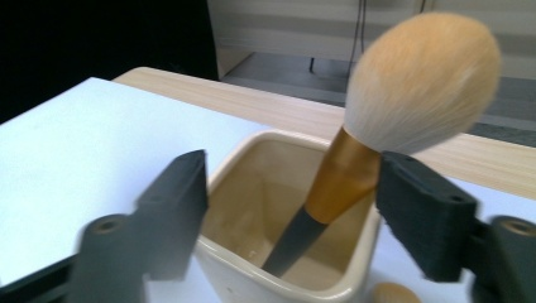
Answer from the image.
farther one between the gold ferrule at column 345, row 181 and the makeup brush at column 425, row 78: gold ferrule
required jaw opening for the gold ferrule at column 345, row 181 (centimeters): 2.5
